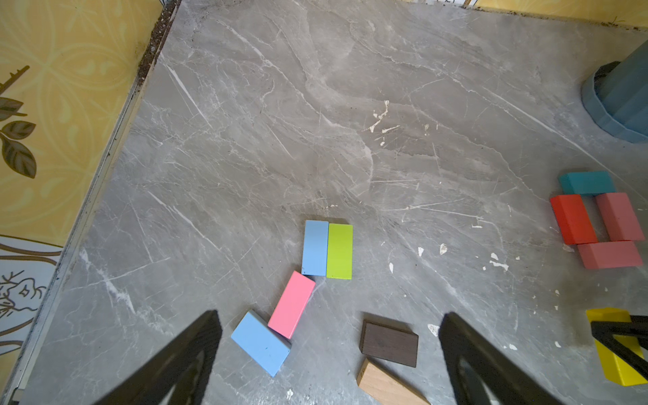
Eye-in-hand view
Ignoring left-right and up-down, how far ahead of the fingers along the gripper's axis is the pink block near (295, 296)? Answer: Roughly 117 mm ahead of the tips.
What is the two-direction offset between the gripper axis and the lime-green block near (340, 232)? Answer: Shift 18 mm to the right and 75 mm down.
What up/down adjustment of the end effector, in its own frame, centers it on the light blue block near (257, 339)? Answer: It's 149 mm down.
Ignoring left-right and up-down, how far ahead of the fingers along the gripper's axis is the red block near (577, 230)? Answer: Roughly 179 mm ahead of the tips.
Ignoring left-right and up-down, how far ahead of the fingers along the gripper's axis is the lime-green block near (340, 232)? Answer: Roughly 166 mm ahead of the tips.
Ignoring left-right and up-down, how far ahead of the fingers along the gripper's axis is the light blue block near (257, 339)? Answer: Roughly 88 mm ahead of the tips.
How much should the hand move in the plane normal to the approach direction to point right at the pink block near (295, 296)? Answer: In the gripper's own frame, pointing the fingers straight at the pink block near (295, 296) calls for a shift of 34 mm to the left and 121 mm down.
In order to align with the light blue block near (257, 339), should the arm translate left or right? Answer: Left, that's it.
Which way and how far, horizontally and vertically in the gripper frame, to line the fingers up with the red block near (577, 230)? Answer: To center the red block near (577, 230) on the tool axis, the gripper moves 325 mm to the right and 81 mm down.
